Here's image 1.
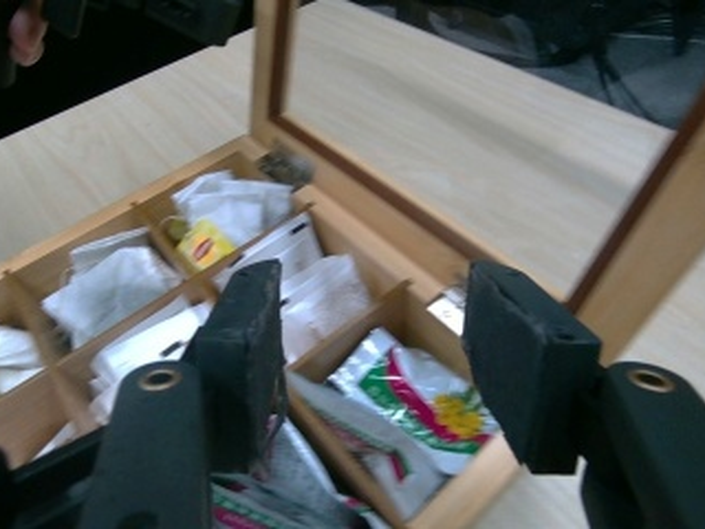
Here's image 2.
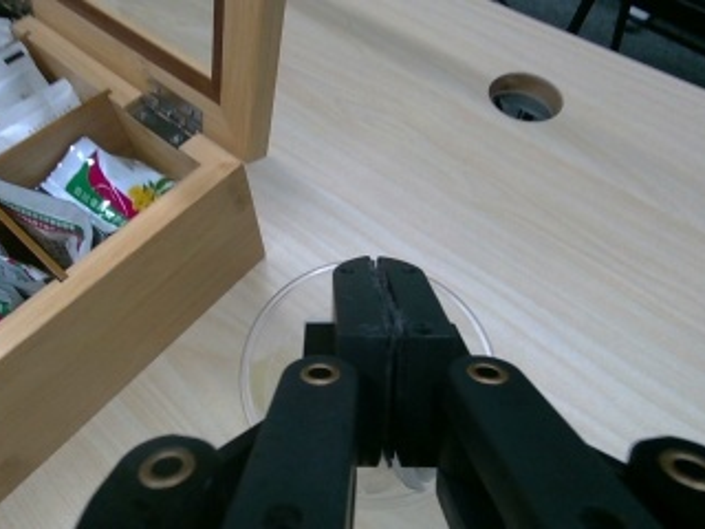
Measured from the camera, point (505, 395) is 66 mm away.
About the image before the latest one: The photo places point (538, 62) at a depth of 1632 mm.
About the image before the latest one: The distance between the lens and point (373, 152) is 389 mm.
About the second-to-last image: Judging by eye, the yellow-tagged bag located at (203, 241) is 250 mm from the camera.
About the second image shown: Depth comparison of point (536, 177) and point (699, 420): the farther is point (536, 177).
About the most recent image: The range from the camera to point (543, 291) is 254 mm.
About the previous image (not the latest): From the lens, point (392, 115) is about 422 mm away.
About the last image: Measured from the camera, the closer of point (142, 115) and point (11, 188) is point (11, 188).
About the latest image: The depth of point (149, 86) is 214 mm.
